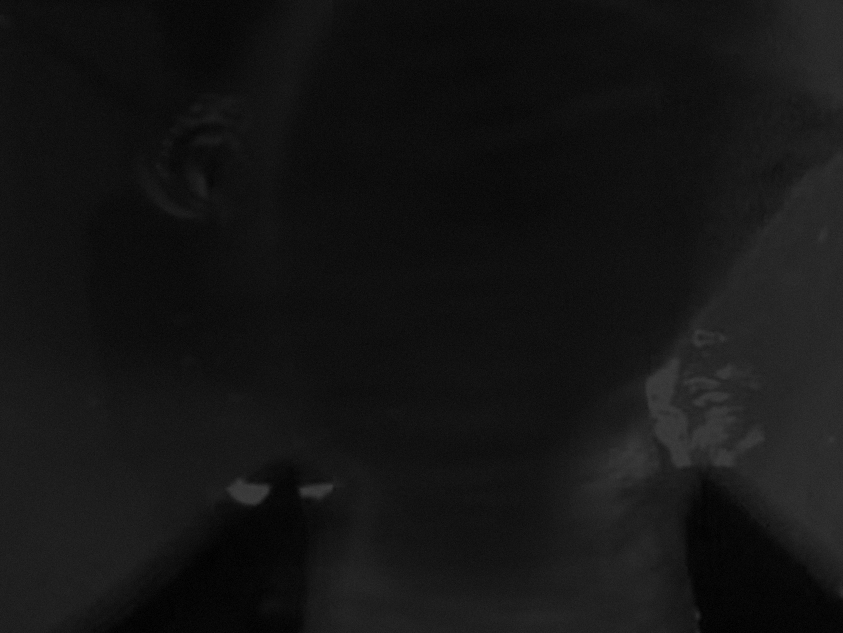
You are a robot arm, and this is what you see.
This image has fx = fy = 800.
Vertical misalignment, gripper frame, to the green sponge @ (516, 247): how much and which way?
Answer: 0.019 metres up
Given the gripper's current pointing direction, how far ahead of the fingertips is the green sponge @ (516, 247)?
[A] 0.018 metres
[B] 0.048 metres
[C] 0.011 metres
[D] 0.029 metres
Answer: D
